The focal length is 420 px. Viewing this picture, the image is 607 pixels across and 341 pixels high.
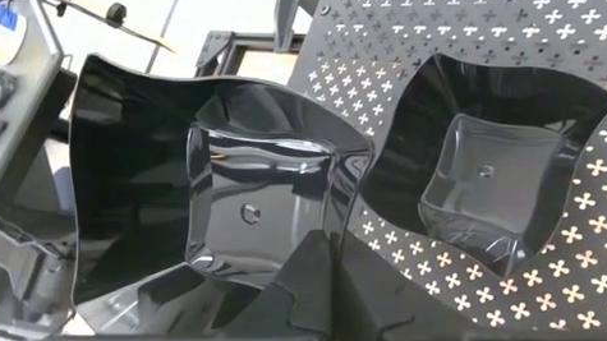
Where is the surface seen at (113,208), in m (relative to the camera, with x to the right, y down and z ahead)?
(-0.065, 0.013, 0.138)

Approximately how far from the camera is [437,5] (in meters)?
0.257

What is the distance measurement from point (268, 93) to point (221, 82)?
0.046ft

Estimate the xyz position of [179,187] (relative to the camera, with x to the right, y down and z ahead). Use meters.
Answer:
(-0.043, 0.006, 0.143)

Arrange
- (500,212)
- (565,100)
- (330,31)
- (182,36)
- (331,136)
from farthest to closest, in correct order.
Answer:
1. (182,36)
2. (330,31)
3. (500,212)
4. (565,100)
5. (331,136)

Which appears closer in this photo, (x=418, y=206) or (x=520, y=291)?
(x=520, y=291)

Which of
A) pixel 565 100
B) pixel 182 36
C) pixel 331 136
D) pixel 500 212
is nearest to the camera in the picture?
pixel 331 136

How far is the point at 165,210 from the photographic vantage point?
0.470 feet

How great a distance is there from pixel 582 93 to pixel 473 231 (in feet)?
0.252

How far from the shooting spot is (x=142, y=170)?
0.139 meters

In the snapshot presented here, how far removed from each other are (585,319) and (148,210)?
0.593 ft

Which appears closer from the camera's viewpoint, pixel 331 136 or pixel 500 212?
pixel 331 136

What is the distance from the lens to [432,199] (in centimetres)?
22.1

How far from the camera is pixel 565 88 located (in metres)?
0.176

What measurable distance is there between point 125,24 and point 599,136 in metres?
1.052

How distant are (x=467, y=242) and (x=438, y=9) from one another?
0.143m

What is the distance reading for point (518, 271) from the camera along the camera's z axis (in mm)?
193

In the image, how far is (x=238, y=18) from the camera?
6.873 ft

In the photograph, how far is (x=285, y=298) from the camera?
68 mm

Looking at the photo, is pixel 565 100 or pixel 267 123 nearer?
pixel 267 123

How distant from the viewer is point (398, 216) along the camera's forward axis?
21.3 centimetres

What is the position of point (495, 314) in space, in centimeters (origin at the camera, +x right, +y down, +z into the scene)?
(8.9, 6.8, 19.5)

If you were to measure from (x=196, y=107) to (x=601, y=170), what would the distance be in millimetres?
175
